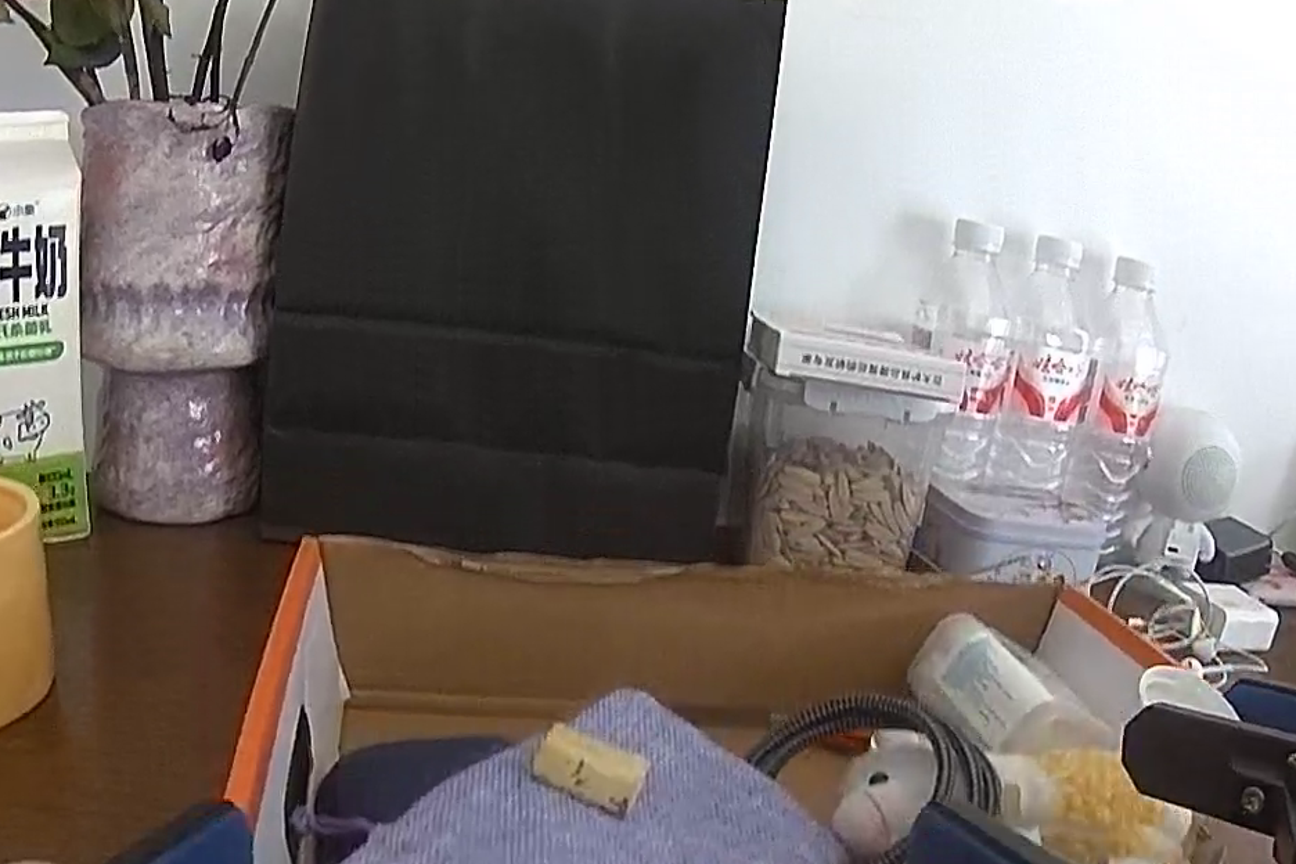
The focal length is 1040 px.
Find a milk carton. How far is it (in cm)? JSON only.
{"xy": [18, 319], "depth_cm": 46.7}
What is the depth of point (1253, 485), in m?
0.708
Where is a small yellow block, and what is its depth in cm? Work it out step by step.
Position in the image: (593, 771)
Opposite edges: (533, 744), (641, 792)
Span in the image = sqrt((641 - 533)^2 + (792 - 744)^2) = 118 px
Real span ≈ 3.4 cm
Depth = focal length * real span / span in the image = 1040 * 3.4 / 118 = 30.0 cm
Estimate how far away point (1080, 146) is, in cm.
61.5
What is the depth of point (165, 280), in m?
0.503
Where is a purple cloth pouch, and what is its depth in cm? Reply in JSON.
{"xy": [590, 861], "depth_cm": 26.3}
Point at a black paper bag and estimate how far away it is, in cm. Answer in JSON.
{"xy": [521, 277], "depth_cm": 53.1}
